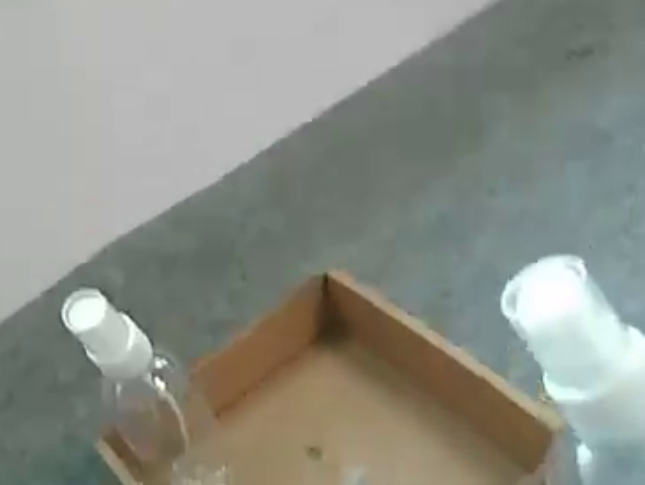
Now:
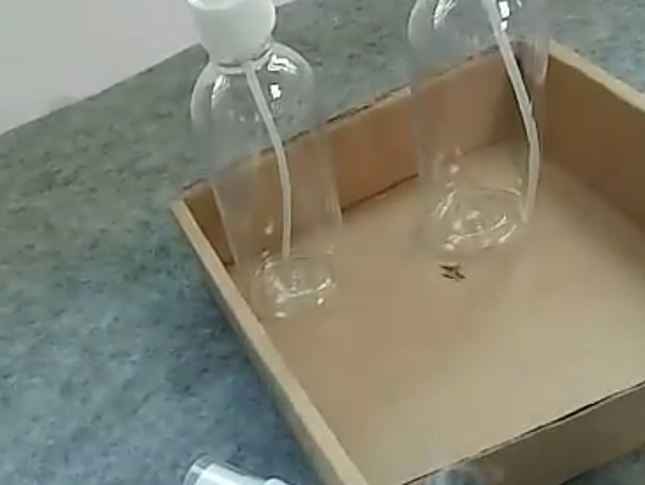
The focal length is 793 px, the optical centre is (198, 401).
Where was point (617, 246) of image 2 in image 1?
[417, 413]
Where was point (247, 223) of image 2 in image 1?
[153, 455]
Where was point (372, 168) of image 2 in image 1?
[237, 376]
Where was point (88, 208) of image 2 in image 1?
[23, 430]
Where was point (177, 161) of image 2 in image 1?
[85, 377]
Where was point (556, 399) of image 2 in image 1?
out of view
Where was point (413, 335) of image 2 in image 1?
out of view
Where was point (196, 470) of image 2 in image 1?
out of view
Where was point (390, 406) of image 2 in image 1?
out of view
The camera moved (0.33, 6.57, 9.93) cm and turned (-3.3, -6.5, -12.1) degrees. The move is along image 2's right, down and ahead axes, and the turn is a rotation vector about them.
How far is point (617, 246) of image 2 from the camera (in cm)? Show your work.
In image 1: (417, 413)
Lens distortion: small
Without the rotation = (417, 413) rotated by (3.3, 6.5, 12.1) degrees = (514, 424)
Parallax in y = 424 - 246 = 178 px
Pixels from centre = 424 - 401 = 23 px
Depth = (focal length * move down - pixels from centre * move ahead) / parallax = (793 * 6.57 - 23 * 9.93) / 178 = (5210.01 - 228.39) / 178 = 4981.62 / 178 = 28.0 cm
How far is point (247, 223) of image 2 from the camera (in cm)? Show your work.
In image 1: (153, 455)
Lens distortion: small
Without the rotation = (153, 455) rotated by (3.3, 6.5, 12.1) degrees = (237, 408)
Parallax in y = 408 - 223 = 185 px
Pixels from centre = 408 - 401 = 7 px
Depth = (focal length * move down - pixels from centre * move ahead) / parallax = (793 * 6.57 - 7 * 9.93) / 185 = (5210.01 - 69.51) / 185 = 5140.5 / 185 = 27.8 cm
